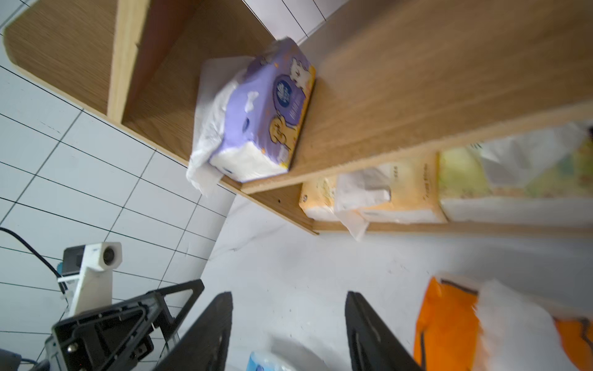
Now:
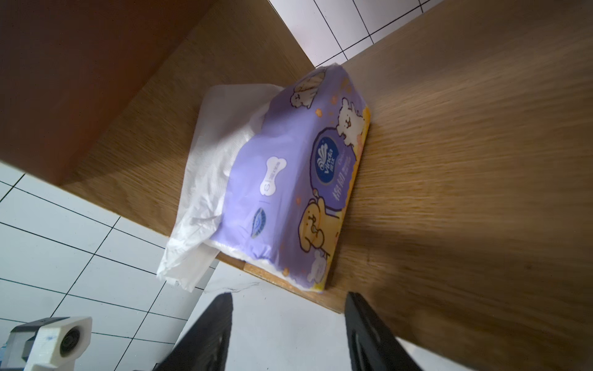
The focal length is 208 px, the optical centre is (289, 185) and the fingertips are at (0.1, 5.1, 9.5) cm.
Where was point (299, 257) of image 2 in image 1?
[270, 144]
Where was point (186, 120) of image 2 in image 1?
[191, 86]
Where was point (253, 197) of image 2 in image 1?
[241, 115]
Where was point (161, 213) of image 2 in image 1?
[182, 146]
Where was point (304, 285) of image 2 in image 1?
[275, 162]
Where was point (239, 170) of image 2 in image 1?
[233, 105]
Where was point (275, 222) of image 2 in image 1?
[255, 122]
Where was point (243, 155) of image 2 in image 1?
[233, 96]
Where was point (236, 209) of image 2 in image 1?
[232, 125]
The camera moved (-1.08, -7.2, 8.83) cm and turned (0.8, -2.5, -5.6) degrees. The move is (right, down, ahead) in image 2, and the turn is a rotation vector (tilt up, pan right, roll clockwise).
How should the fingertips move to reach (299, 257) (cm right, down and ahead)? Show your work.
Match in image 1: (270, 144)
Lens distortion: small, but non-square pixels can throw off triangulation
Depth by eye ~ 11.0 cm
Right of the camera ~ 0.5 cm
Down from the camera ~ 3.5 cm
Offset = (right, down, depth) - fingertips = (0.5, 3.5, 11.0) - (0.1, 5.1, 9.5) = (0.4, -1.6, 1.5) cm
If I closed now, would that point be between the fingertips? no
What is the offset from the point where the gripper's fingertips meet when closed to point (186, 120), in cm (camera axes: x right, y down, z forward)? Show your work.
Match in image 1: (191, 86)
Lens distortion: small, but non-square pixels can throw off triangulation
Depth by eye ~ 18.1 cm
Right of the camera ~ -9.0 cm
Down from the camera ~ -5.3 cm
Offset = (right, down, depth) - fingertips = (-9.0, -5.3, 18.1) - (0.1, 5.1, 9.5) = (-9.1, -10.4, 8.6) cm
If I closed now, would that point be between the fingertips? no
